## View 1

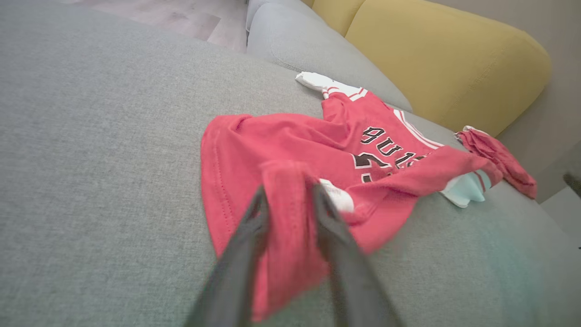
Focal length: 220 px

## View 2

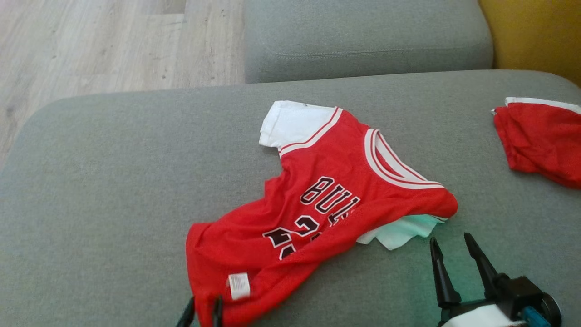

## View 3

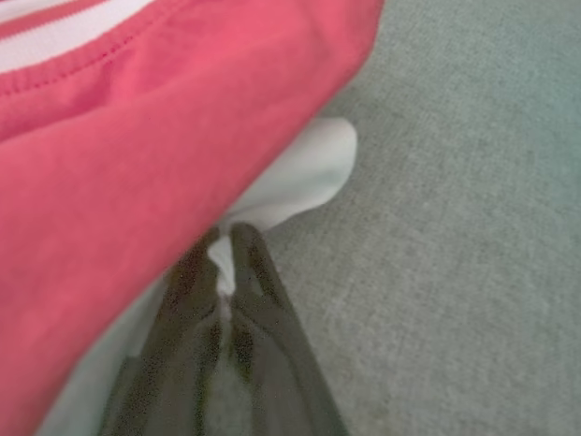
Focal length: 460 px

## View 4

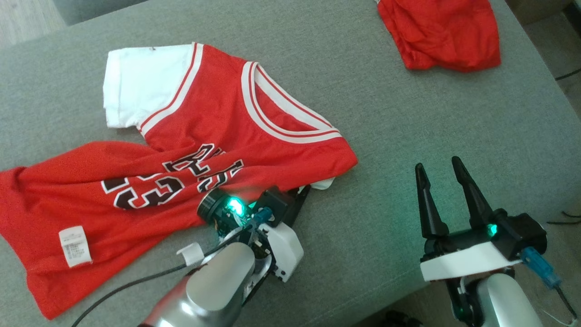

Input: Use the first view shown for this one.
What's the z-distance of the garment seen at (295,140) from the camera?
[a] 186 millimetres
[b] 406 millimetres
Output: a
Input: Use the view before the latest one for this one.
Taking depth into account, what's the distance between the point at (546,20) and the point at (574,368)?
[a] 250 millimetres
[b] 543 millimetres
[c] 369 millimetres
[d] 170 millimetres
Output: d
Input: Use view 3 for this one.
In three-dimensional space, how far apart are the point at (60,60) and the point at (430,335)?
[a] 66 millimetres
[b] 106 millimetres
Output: b
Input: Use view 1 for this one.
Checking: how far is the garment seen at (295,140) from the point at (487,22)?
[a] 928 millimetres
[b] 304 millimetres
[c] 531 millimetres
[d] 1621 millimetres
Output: a
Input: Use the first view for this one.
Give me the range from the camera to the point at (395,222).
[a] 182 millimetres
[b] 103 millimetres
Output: a
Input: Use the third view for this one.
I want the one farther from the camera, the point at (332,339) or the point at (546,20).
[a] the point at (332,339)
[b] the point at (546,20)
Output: b
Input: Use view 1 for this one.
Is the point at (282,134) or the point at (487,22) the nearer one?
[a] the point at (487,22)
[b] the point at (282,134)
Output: b
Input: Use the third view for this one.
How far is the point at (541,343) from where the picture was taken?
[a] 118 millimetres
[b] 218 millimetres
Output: a
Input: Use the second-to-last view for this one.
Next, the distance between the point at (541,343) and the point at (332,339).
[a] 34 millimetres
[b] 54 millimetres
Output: b
